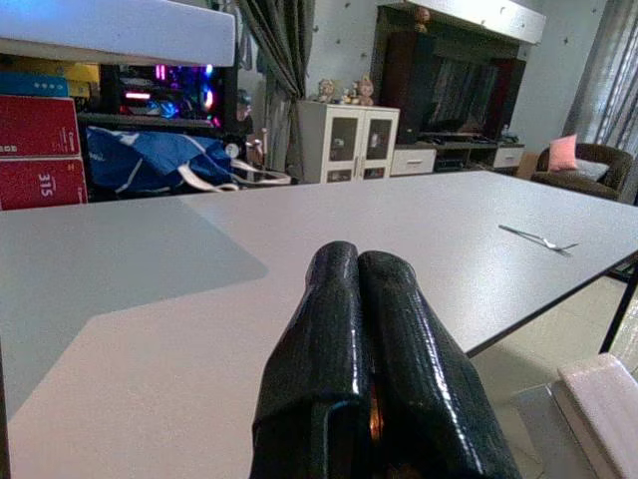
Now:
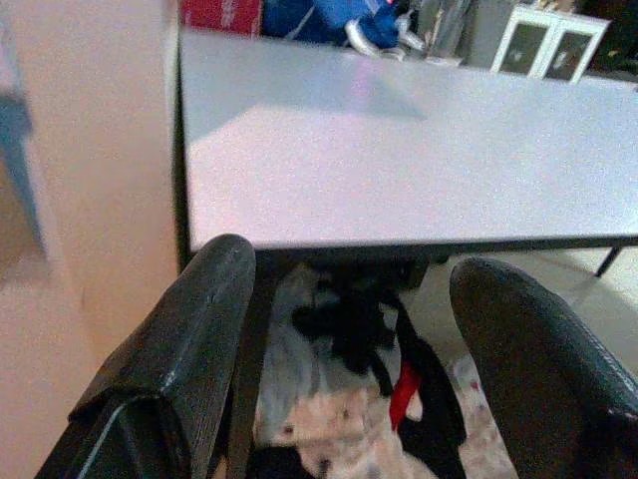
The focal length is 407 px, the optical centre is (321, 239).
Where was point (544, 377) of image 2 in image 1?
on the gripper
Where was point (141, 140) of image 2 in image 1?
out of view
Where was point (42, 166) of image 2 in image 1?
out of view
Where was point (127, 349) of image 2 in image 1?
on the gripper
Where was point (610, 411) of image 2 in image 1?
on the gripper
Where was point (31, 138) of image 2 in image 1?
out of view
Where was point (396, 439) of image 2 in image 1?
out of view
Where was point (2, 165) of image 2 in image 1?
out of view
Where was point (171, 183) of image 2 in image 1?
out of view
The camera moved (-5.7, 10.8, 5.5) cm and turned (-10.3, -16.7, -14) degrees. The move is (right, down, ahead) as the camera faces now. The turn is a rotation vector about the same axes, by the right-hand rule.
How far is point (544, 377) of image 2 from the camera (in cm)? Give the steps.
Same point in image 1: it moves with the camera, so can't triangulate
Estimated depth ≈ 6.8 cm
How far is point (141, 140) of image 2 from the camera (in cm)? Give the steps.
Same point in image 1: out of view, so can't triangulate
Estimated depth ≈ 29.3 cm
